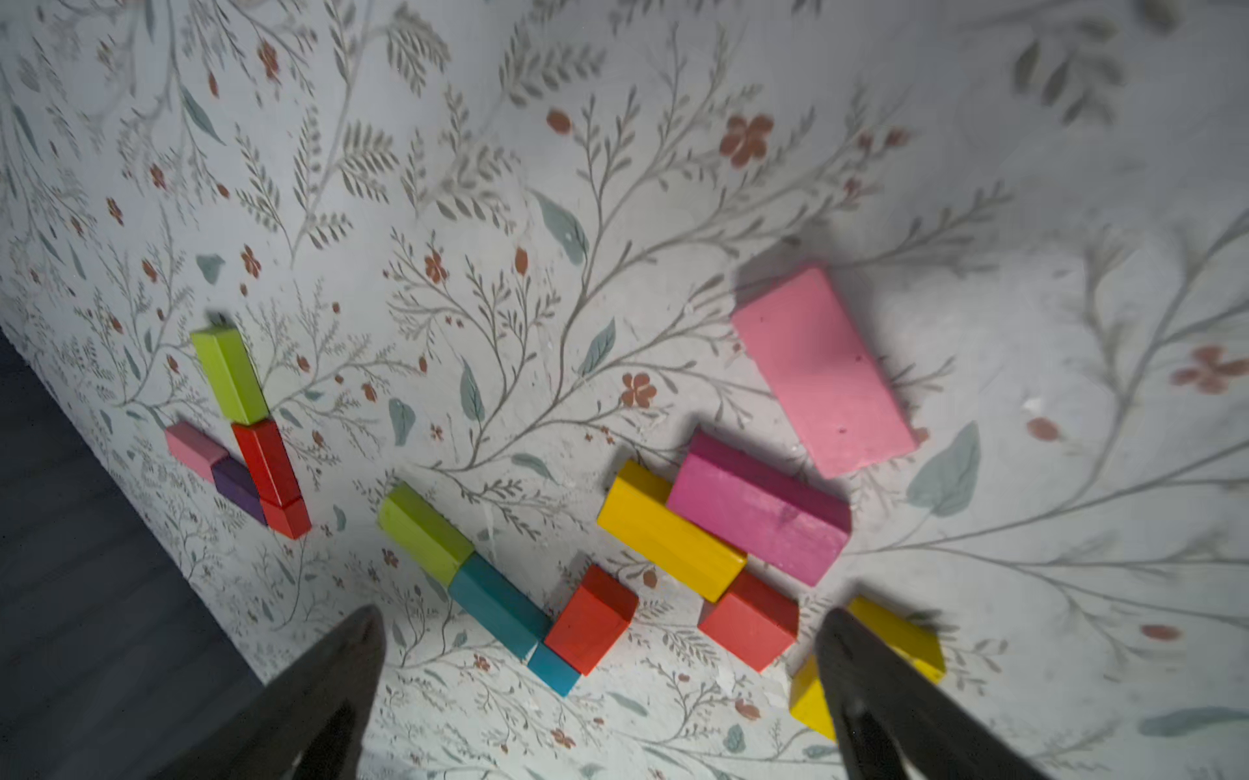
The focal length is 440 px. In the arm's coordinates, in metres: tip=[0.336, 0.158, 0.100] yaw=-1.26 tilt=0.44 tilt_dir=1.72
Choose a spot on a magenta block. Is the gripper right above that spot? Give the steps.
Magenta block: pixel (730, 494)
Spot straight below the gripper: (701, 445)
Gap right in the image: about 0.012 m
Gap up in the image: about -0.013 m
Image right, in the arm's axes = (cos(yaw), sin(yaw)) = (cos(-1.26), sin(-1.26)) = (0.306, -0.952)
Image up, in the arm's axes = (-sin(yaw), cos(yaw)) = (0.952, 0.306)
Move = gap right * image right + gap up * image up = 0.012 * (0.306, -0.952) + (-0.013) * (0.952, 0.306) = (-0.009, -0.015) m
Target = tip + move = (0.336, 0.158) + (-0.009, -0.015) = (0.327, 0.143) m
Length of the move = sqrt((-0.009)^2 + (-0.015)^2) = 0.017 m
Lined up (within 0.02 m)? 0.017 < 0.02, so yes
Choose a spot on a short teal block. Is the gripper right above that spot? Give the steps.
Short teal block: pixel (483, 591)
Spot straight below the gripper: (701, 445)
Gap right in the image: about -0.116 m
Gap up in the image: about -0.120 m
Image right, in the arm's axes = (cos(yaw), sin(yaw)) = (cos(-1.26), sin(-1.26)) = (0.306, -0.952)
Image up, in the arm's axes = (-sin(yaw), cos(yaw)) = (0.952, 0.306)
Move = gap right * image right + gap up * image up = -0.116 * (0.306, -0.952) + (-0.120) * (0.952, 0.306) = (-0.150, 0.074) m
Target = tip + move = (0.336, 0.158) + (-0.150, 0.074) = (0.186, 0.232) m
Length of the move = sqrt((-0.150)^2 + 0.074^2) = 0.167 m
Lined up (within 0.02 m)? 0.167 >= 0.02, so no
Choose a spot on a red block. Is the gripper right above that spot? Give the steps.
Red block: pixel (592, 624)
Spot straight below the gripper: (701, 445)
Gap right in the image: about -0.045 m
Gap up in the image: about -0.108 m
Image right, in the arm's axes = (cos(yaw), sin(yaw)) = (cos(-1.26), sin(-1.26)) = (0.306, -0.952)
Image up, in the arm's axes = (-sin(yaw), cos(yaw)) = (0.952, 0.306)
Move = gap right * image right + gap up * image up = -0.045 * (0.306, -0.952) + (-0.108) * (0.952, 0.306) = (-0.117, 0.010) m
Target = tip + move = (0.336, 0.158) + (-0.117, 0.010) = (0.219, 0.168) m
Length of the move = sqrt((-0.117)^2 + 0.010^2) = 0.117 m
Lined up (within 0.02 m)? 0.117 >= 0.02, so no
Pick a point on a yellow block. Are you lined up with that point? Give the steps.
Yellow block: pixel (635, 515)
Spot straight below the gripper: (701, 445)
Gap right in the image: about -0.024 m
Gap up in the image: about -0.036 m
Image right, in the arm's axes = (cos(yaw), sin(yaw)) = (cos(-1.26), sin(-1.26)) = (0.306, -0.952)
Image up, in the arm's axes = (-sin(yaw), cos(yaw)) = (0.952, 0.306)
Move = gap right * image right + gap up * image up = -0.024 * (0.306, -0.952) + (-0.036) * (0.952, 0.306) = (-0.042, 0.012) m
Target = tip + move = (0.336, 0.158) + (-0.042, 0.012) = (0.294, 0.170) m
Length of the move = sqrt((-0.042)^2 + 0.012^2) = 0.044 m
Lined up (within 0.02 m)? 0.044 >= 0.02, so no
